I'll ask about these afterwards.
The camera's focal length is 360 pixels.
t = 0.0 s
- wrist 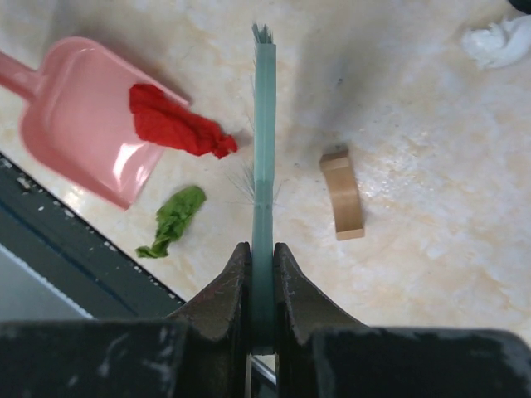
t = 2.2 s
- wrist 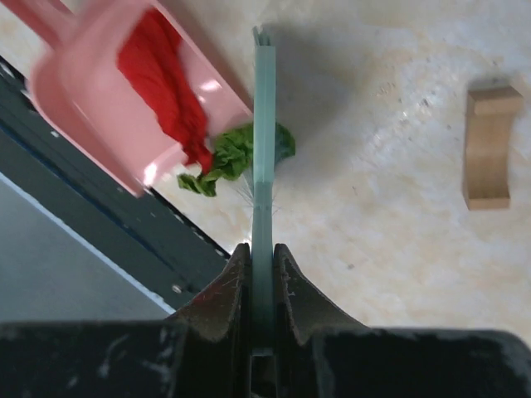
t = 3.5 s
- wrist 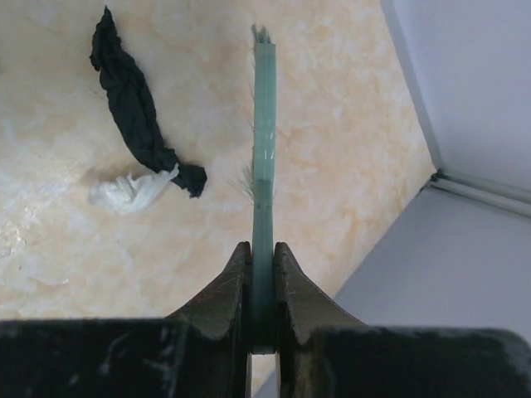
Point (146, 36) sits 25.8 centimetres from the camera.
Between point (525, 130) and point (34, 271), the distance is 49.7 centimetres.
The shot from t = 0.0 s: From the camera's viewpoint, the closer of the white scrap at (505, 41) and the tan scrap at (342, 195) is the white scrap.
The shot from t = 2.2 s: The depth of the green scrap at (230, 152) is 28.1 centimetres.
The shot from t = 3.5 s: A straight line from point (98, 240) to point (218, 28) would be 19.2 centimetres long.
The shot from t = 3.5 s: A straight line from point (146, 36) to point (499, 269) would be 47.0 centimetres long.
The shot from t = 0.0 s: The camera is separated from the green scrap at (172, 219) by 38.3 centimetres.
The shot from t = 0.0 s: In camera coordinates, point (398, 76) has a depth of 28.7 centimetres.
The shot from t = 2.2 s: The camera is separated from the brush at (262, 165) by 15.8 centimetres.
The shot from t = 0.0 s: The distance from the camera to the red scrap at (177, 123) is 33.9 centimetres.
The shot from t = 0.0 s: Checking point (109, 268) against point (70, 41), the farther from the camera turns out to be point (109, 268).
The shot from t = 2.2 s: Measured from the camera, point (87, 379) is 3.9 centimetres away.
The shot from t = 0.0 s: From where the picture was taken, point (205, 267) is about 40.8 centimetres away.
